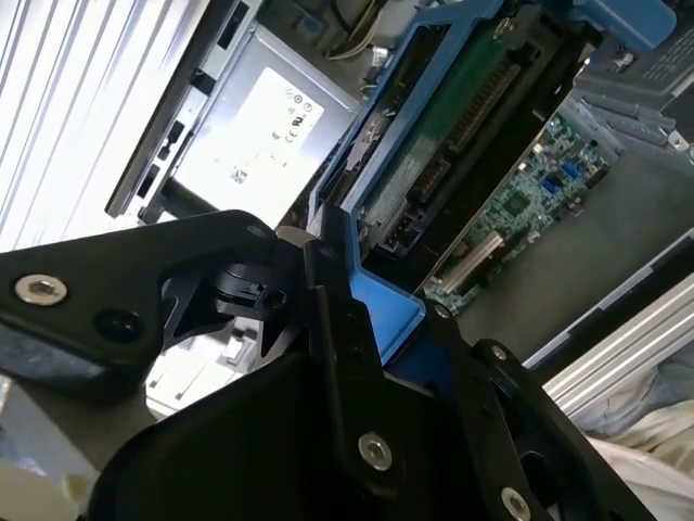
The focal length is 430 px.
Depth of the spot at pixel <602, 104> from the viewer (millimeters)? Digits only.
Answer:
355
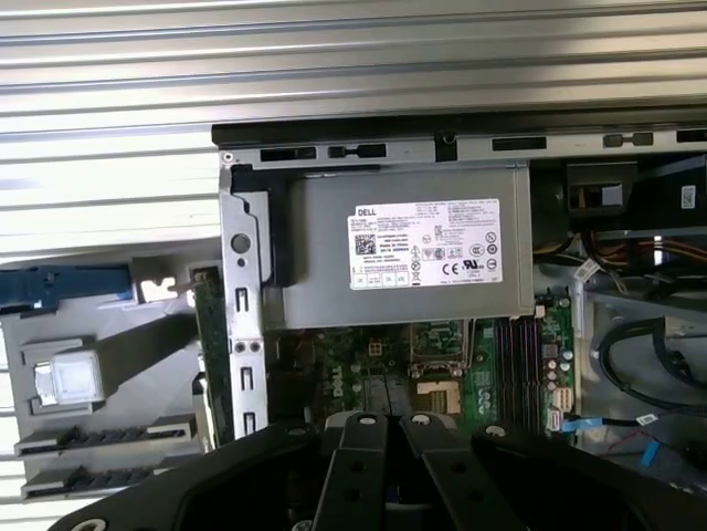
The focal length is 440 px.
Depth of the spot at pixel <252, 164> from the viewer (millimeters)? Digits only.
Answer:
210
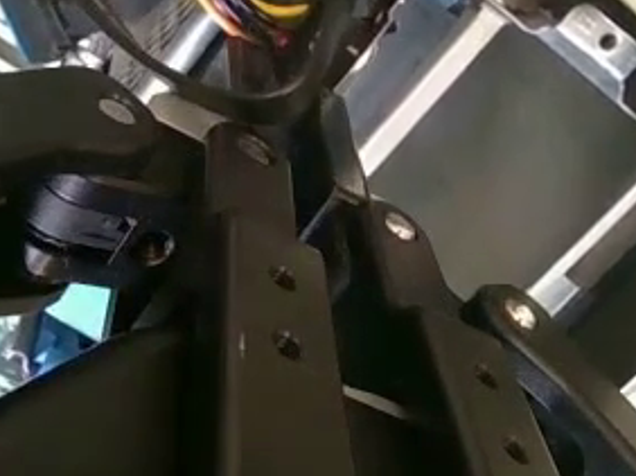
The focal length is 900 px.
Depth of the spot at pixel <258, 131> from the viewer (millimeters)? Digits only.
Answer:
134
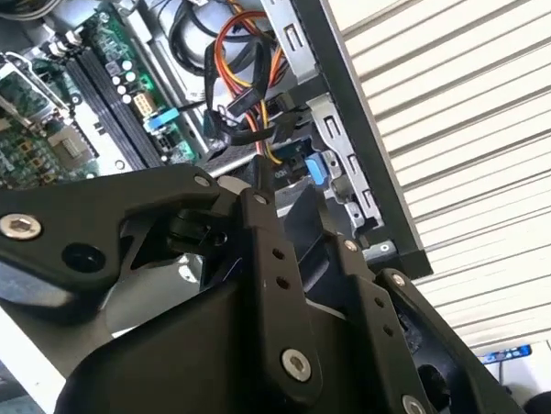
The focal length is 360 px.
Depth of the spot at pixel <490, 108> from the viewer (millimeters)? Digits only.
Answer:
336
